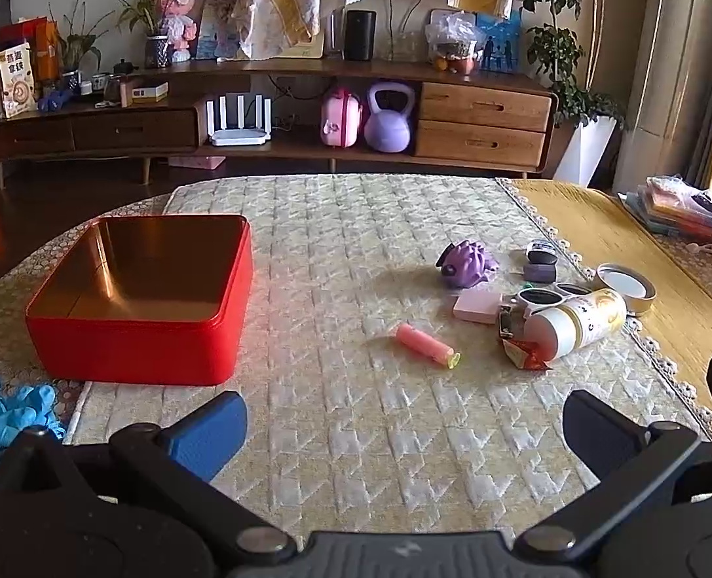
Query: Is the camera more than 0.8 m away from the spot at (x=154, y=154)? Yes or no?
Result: yes
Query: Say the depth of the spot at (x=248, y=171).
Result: 2.02 m
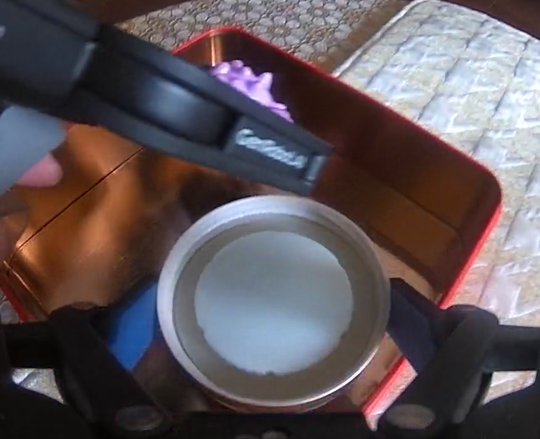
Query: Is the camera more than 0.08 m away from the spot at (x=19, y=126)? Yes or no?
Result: yes
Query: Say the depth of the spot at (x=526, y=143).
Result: 0.29 m
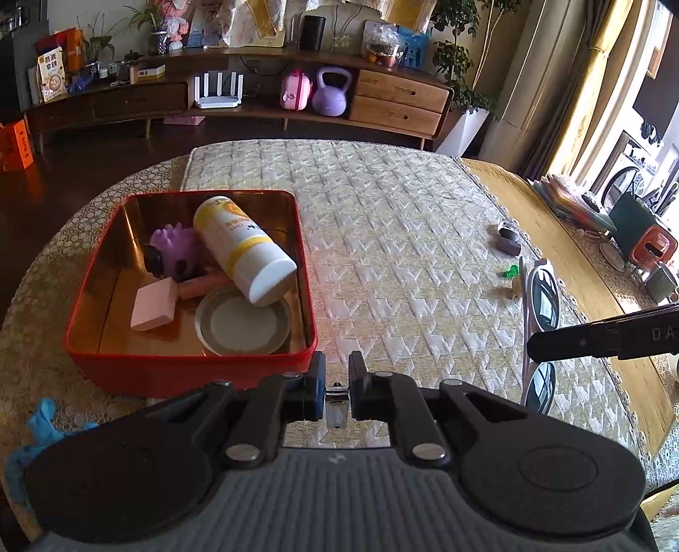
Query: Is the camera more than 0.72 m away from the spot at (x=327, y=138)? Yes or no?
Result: yes
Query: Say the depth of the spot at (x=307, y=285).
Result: 0.23 m
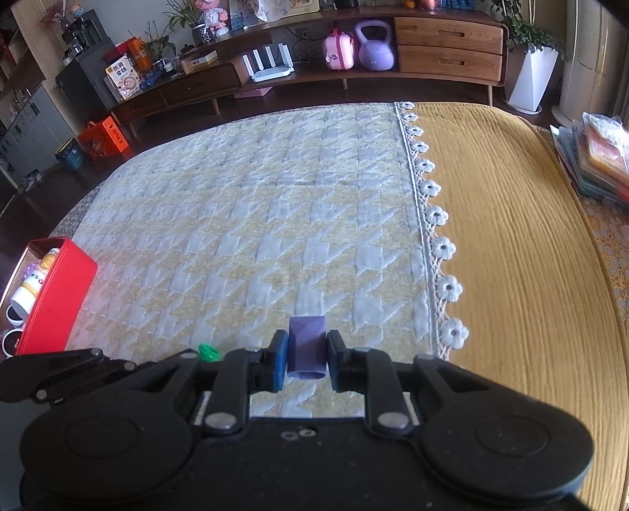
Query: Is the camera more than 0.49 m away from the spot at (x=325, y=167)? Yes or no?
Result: no
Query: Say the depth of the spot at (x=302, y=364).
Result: 0.14 m
